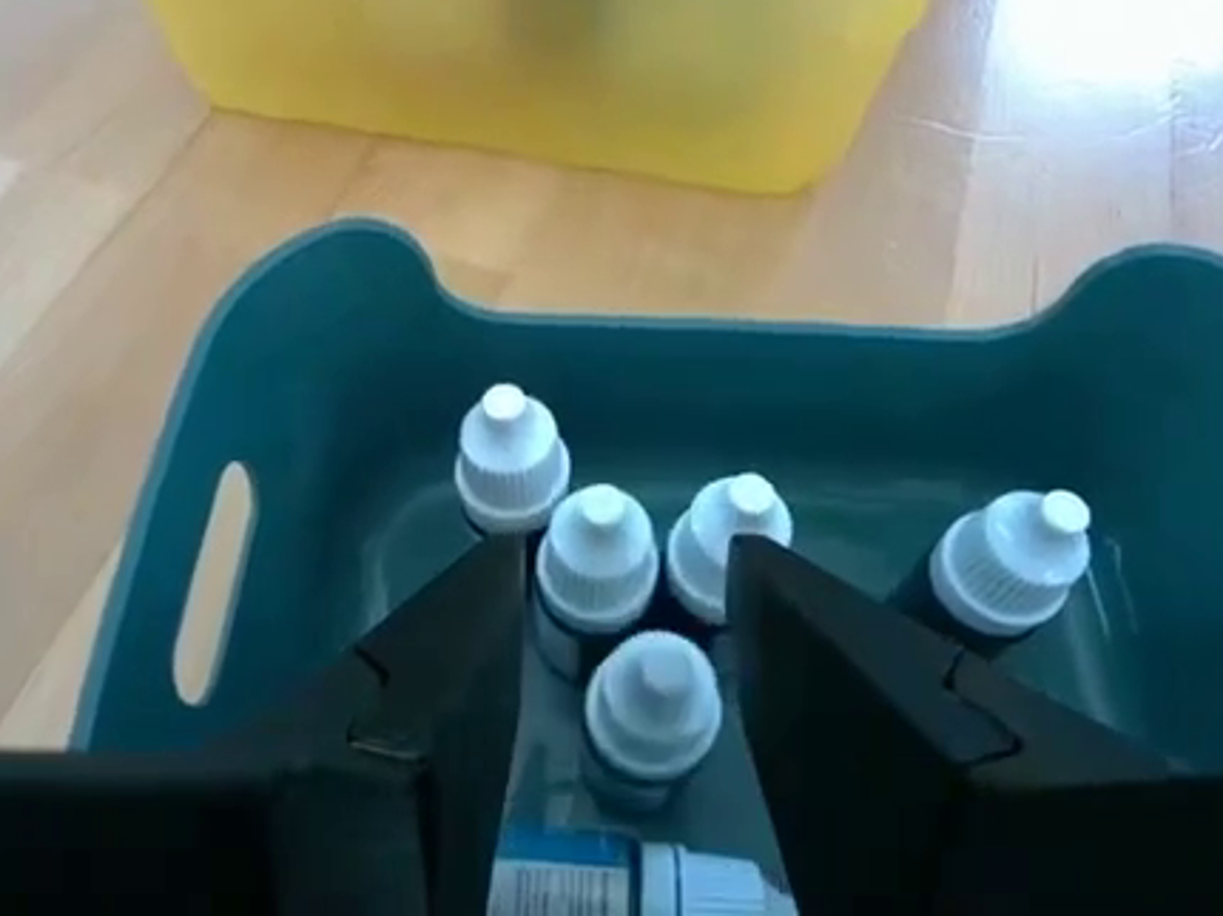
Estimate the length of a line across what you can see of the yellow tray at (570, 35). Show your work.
Real span ≈ 16.6 cm
Opposite edges: (172, 42), (897, 42)
Span in the image = 897 − 172 = 725 px
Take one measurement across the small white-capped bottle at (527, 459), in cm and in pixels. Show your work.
Real span ≈ 1.6 cm
Opposite edges: (459, 459), (570, 459)
Span in the image = 570 − 459 = 111 px
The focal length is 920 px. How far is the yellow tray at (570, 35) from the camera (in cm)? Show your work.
Distance = focal length × real span / span in the image = 920 × 16.6 / 725 = 21.1 cm
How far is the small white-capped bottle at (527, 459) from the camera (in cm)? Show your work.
Distance = focal length × real span / span in the image = 920 × 1.6 / 111 = 13.3 cm
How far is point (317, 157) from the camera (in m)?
0.231
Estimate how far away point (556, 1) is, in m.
0.194
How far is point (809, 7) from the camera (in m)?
0.179
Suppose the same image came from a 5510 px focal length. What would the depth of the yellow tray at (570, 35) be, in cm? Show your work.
Distance = focal length × real span / span in the image = 5510 × 16.6 / 725 = 126.2 cm
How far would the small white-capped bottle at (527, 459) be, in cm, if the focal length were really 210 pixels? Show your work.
Distance = focal length × real span / span in the image = 210 × 1.6 / 111 = 3.0 cm
